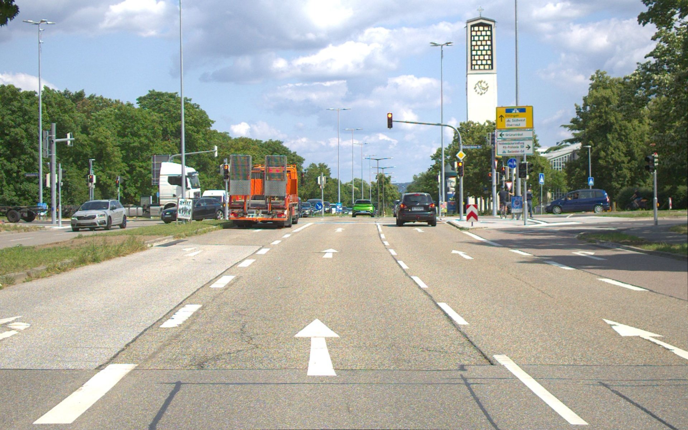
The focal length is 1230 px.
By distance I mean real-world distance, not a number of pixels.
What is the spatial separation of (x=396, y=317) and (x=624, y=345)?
11.9 ft

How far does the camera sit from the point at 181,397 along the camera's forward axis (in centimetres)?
920

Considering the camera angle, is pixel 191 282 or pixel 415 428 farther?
pixel 191 282

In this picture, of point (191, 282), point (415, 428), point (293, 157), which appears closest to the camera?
point (415, 428)

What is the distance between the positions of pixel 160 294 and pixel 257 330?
5.24 m

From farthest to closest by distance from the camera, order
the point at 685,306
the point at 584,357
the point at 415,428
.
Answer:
the point at 685,306 > the point at 584,357 > the point at 415,428

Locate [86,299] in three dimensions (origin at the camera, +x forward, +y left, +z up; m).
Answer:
(17.81, 3.71, -1.28)

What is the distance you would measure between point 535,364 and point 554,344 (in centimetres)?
178

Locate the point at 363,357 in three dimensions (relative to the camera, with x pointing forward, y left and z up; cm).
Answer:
(1177, -21, -140)

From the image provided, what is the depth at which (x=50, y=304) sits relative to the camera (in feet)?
55.8

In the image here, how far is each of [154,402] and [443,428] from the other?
2260 millimetres

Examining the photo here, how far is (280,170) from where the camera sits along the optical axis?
53.0m

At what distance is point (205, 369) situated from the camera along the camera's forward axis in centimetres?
1097

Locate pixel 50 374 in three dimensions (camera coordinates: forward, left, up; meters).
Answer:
(10.55, 2.50, -1.40)

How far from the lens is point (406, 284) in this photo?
21369mm

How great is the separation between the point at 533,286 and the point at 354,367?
11.1 meters

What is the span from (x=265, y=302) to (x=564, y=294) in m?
5.15

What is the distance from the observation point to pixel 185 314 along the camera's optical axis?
51.7ft

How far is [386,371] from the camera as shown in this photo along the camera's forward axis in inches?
426

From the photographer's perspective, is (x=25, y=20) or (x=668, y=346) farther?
(x=25, y=20)

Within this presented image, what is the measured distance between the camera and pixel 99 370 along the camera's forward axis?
10845 millimetres

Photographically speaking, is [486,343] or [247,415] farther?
[486,343]

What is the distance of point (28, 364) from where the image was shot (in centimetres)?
1108
